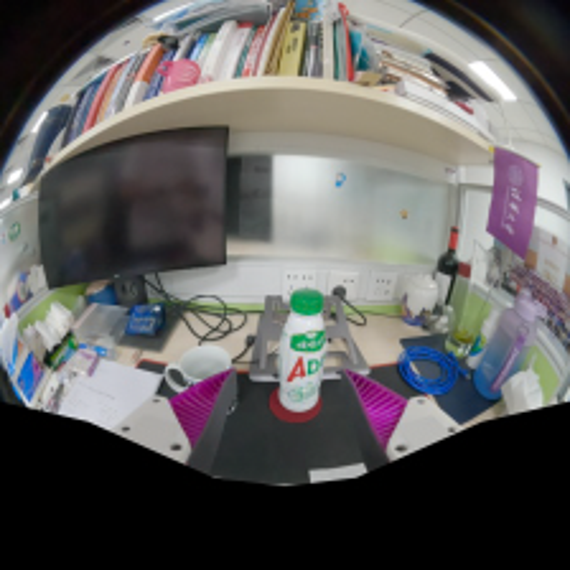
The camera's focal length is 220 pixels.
> In a left-right mirrored copy of this photo, which side shows the dark monitor, right or left?
right
> Which of the small white bottle at 304,357 or the dark monitor would a right-to-left scan of the image pass over first?
the small white bottle
> If the picture were mirrored top-to-bottom, would the small white bottle at 304,357 then sit nearer the top edge than the dark monitor?
yes
